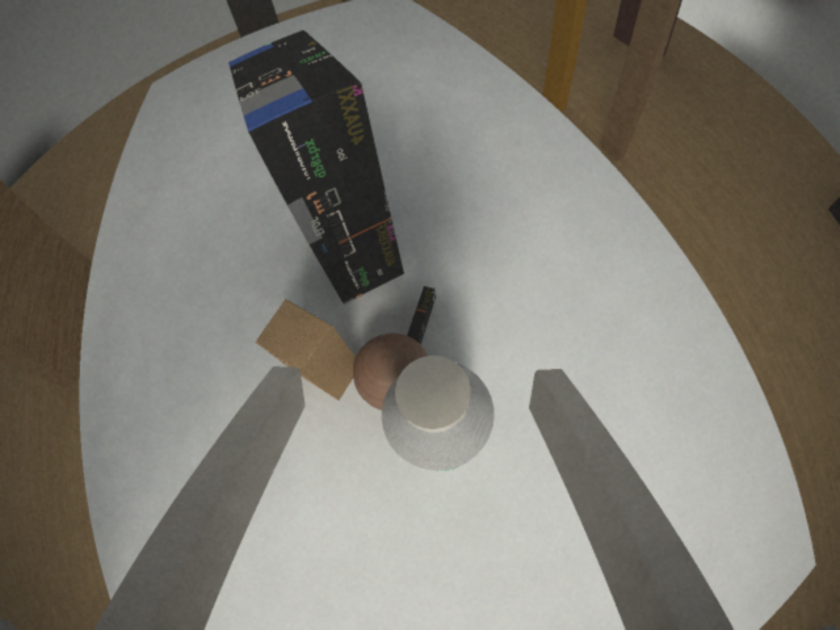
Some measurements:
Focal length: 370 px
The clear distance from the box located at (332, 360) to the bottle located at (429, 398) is 68mm.
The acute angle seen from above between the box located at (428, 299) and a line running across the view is 73°.
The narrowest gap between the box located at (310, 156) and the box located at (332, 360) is 45mm.
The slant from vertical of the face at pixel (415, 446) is 26°.
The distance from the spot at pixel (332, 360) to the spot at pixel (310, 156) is 154mm.
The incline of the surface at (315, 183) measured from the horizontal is 90°.
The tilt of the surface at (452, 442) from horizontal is 64°.
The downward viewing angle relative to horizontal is 65°.
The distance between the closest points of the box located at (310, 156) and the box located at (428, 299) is 34mm.
